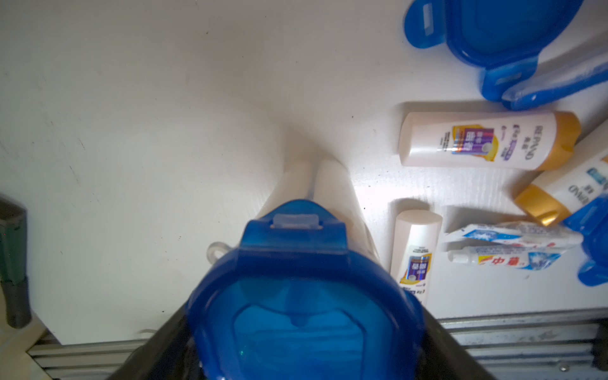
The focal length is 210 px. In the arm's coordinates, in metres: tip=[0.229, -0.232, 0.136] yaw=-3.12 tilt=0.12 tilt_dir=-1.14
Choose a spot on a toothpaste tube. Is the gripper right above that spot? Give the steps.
Toothpaste tube: pixel (518, 234)
Where the gripper would land: (303, 309)
Offset right in the picture ~ 0.189 m
Offset up in the picture ~ -0.022 m (measured parallel to the ground, though from here the point appears above the landing spot)
Picture right, in the arm's axes = (cos(yaw), sin(yaw)) = (cos(-3.12), sin(-3.12)) = (-1.000, -0.022)
Picture up, in the arm's axes = (-sin(yaw), cos(yaw)) = (0.022, -1.000)
Move = offset right * picture right + offset up * picture up = 0.189 * (-1.000, -0.022) + (-0.022) * (0.022, -1.000) = (-0.189, 0.018) m
Target = tip + move = (0.229, -0.232) + (-0.189, 0.018) = (0.040, -0.214) m
Length of the move = sqrt((-0.189)**2 + 0.018**2) = 0.190 m
Lined up (within 0.02 m)? 0.190 >= 0.02, so no
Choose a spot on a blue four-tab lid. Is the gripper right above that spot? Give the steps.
Blue four-tab lid: pixel (497, 33)
Where the gripper would land: (303, 309)
Offset right in the picture ~ 0.128 m
Offset up in the picture ~ 0.122 m
Picture right, in the arm's axes = (cos(yaw), sin(yaw)) = (cos(-3.12), sin(-3.12)) = (-1.000, -0.022)
Picture up, in the arm's axes = (-sin(yaw), cos(yaw)) = (0.022, -1.000)
Move = offset right * picture right + offset up * picture up = 0.128 * (-1.000, -0.022) + 0.122 * (0.022, -1.000) = (-0.125, -0.125) m
Target = tip + move = (0.229, -0.232) + (-0.125, -0.125) = (0.104, -0.357) m
Length of the move = sqrt((-0.125)**2 + (-0.125)**2) = 0.177 m
Lined up (within 0.02 m)? 0.177 >= 0.02, so no
